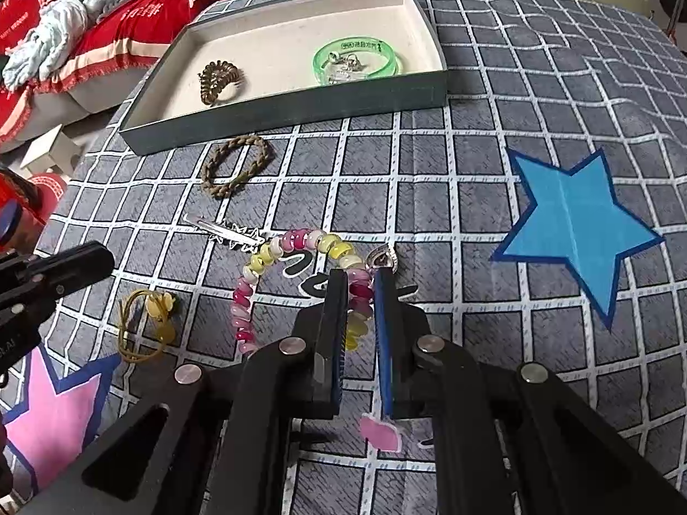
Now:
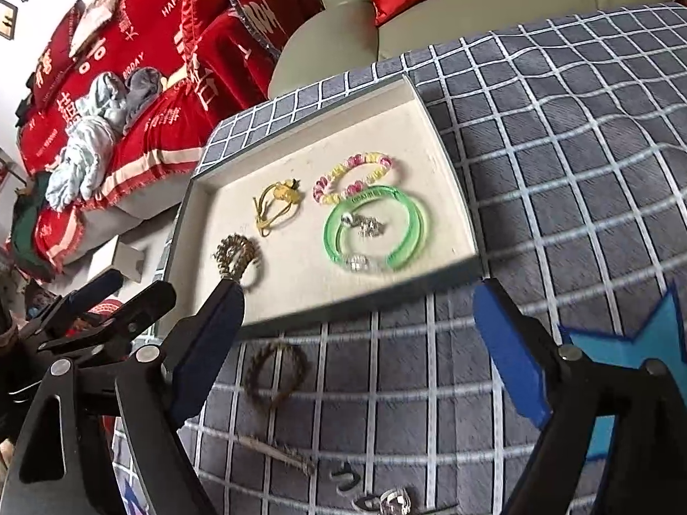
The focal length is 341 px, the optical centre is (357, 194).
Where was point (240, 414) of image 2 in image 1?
[190, 204]
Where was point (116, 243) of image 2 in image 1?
[57, 133]
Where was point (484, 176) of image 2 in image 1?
[451, 54]
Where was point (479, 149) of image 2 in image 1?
[450, 39]
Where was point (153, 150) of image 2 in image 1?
[123, 39]
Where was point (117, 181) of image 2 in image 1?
[78, 65]
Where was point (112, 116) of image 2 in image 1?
[91, 3]
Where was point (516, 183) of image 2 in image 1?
[477, 62]
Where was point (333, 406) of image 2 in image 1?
[294, 188]
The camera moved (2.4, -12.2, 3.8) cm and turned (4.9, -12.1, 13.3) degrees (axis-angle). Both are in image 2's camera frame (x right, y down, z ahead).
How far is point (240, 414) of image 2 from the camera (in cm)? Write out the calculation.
Same point in image 1: (190, 204)
Lens distortion: too large to triangulate
Depth ≈ 21.5 cm
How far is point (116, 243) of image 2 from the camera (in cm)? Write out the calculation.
Same point in image 1: (57, 133)
Lens distortion: too large to triangulate
Depth ≈ 132.1 cm
